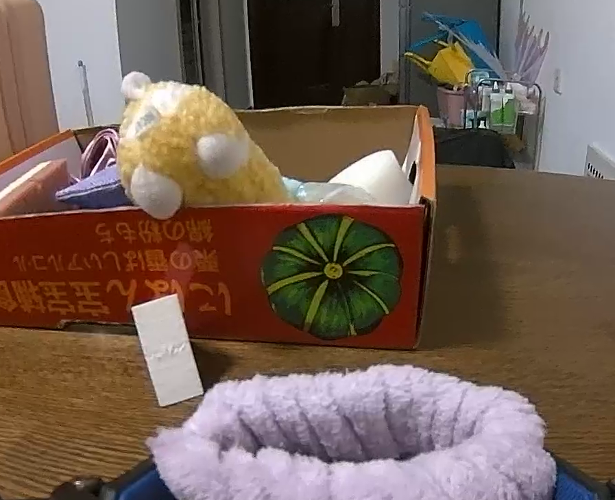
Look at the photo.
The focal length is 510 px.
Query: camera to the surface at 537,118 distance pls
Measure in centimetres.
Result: about 174.0 centimetres
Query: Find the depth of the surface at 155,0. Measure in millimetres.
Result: about 2816 millimetres
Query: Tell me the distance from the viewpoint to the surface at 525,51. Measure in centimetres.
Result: about 195.0 centimetres
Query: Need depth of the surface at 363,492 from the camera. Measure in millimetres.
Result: about 89 millimetres
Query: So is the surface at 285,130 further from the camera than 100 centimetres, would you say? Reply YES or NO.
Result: NO
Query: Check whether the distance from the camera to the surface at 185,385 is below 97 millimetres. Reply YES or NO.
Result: NO
